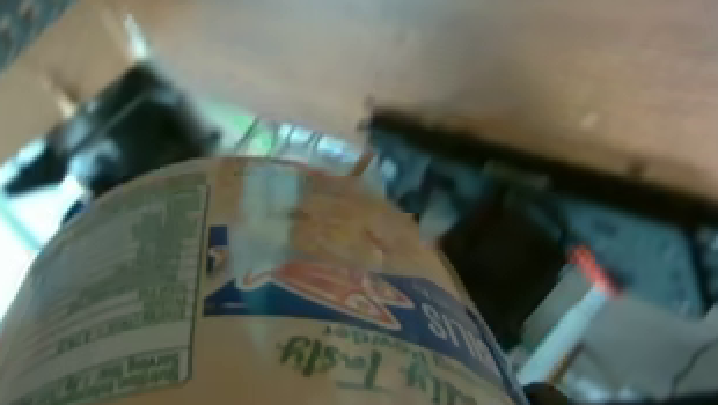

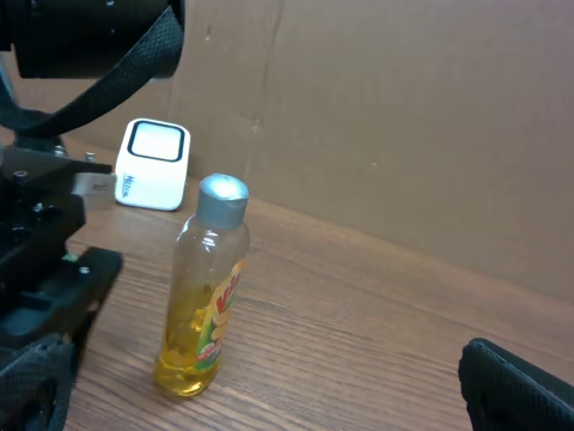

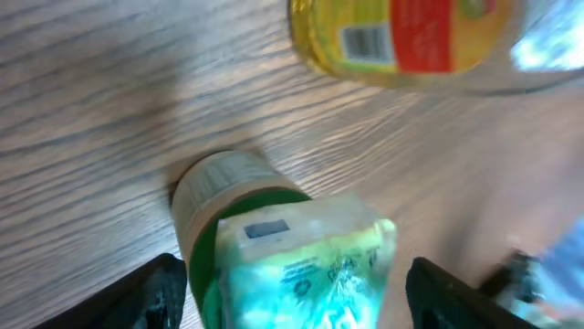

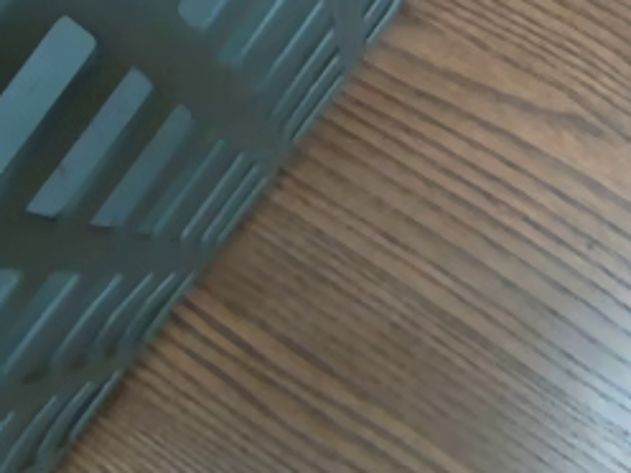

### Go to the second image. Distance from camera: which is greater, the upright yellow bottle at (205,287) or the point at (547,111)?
The point at (547,111).

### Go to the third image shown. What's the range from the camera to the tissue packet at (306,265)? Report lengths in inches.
Approx. 3.0 inches.

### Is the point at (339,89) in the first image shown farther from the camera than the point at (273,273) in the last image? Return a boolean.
True

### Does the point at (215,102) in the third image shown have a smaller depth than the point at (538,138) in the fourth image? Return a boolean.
True

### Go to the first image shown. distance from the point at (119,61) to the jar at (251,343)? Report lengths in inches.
Approx. 34.3 inches.

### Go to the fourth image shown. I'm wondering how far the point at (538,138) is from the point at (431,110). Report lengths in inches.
Approx. 1.5 inches.

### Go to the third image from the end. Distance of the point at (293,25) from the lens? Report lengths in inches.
Approx. 21.4 inches.

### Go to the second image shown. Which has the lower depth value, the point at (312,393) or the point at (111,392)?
The point at (111,392).

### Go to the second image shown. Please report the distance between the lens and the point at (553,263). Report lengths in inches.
Approx. 23.7 inches.

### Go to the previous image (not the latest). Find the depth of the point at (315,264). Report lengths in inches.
Approx. 3.0 inches.

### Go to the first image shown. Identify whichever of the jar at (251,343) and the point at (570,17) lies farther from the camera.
The point at (570,17).

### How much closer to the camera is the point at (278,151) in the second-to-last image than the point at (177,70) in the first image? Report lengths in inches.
24.9 inches.

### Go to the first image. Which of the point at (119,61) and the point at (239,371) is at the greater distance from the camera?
The point at (119,61).

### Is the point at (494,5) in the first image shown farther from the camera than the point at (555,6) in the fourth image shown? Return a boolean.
True

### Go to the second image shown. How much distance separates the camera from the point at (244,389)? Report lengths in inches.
Approx. 12.0 inches.

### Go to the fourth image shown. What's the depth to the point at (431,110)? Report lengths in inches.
Approx. 11.3 inches.

